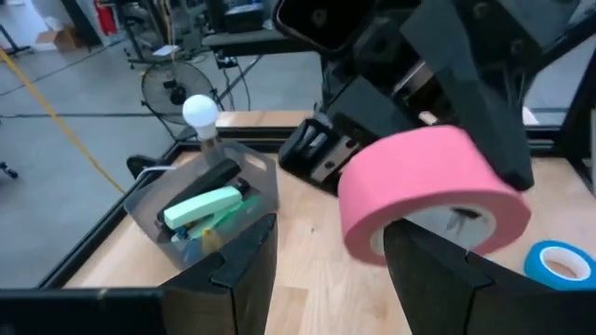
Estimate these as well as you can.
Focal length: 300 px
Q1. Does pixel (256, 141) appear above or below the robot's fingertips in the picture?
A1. Pixel (256, 141) appears above the robot's fingertips in the picture.

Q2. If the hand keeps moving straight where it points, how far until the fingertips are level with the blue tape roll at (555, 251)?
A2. Something like 188 mm.

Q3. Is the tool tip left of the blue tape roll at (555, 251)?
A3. yes

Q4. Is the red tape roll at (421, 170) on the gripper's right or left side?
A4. Right, judging by the image.

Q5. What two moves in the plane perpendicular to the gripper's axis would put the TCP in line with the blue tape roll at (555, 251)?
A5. Move 275 mm to the right and 144 mm down.

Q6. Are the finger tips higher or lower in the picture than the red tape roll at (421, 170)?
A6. The finger tips are lower in the picture.

